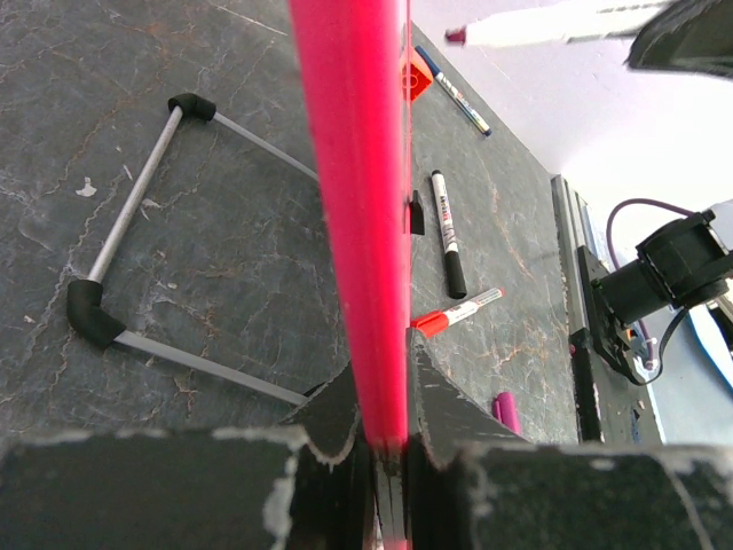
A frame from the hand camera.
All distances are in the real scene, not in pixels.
Straight-line distance, point (483, 279) to point (601, 84): 47.6cm.
Depth-wise, of point (601, 84) and point (732, 312), the nearer is point (601, 84).
Between point (619, 370) and point (294, 408), the one more in the foreground is point (294, 408).
The distance separating point (62, 167) and point (294, 408) is roughly 13.9cm.
The scene depth at point (483, 279) is 41.3cm.
In this image, the depth of point (62, 167) is roughly 20.9cm.
Point (142, 48) lies at roughly 27.9cm from the camera.
Straight-line distance, point (142, 48) to point (732, 312): 160.9cm.
